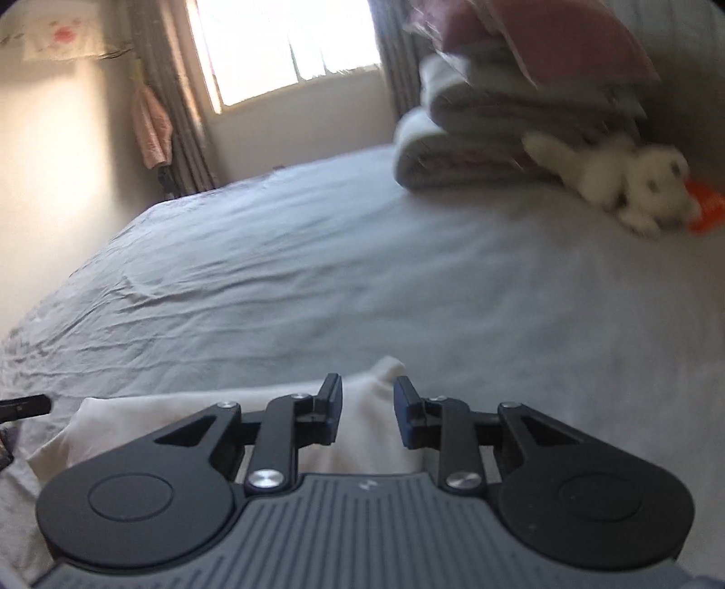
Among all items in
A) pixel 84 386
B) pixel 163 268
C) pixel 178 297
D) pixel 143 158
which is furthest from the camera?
pixel 143 158

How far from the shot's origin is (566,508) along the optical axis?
4.3 centimetres

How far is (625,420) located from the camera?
173mm

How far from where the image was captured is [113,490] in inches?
1.67

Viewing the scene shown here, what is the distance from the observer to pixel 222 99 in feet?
7.124

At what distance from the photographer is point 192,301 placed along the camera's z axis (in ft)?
1.592

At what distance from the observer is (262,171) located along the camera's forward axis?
2379 millimetres

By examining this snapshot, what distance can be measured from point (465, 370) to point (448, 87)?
0.561m

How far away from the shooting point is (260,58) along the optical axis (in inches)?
79.22

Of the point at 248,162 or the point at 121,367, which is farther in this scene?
the point at 248,162

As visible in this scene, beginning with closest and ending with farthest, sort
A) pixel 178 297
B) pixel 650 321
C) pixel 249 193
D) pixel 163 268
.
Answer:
pixel 650 321 < pixel 178 297 < pixel 163 268 < pixel 249 193

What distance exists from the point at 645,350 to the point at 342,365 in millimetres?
278

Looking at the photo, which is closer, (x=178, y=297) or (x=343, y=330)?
(x=343, y=330)

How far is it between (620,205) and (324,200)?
2.092ft

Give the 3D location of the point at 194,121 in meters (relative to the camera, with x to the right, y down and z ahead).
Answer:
(-1.291, -1.353, 2.036)

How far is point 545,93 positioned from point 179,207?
1.499 metres

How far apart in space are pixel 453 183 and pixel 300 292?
0.427m

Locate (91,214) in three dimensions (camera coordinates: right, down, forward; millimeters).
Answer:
(-1788, -568, 1601)

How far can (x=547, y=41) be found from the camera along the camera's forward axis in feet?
1.164

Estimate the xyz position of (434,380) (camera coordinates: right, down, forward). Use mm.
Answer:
(55, 64, 259)

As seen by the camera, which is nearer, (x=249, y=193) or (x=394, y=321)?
(x=394, y=321)

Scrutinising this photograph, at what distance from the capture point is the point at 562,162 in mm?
484

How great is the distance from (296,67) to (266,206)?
1.930 m
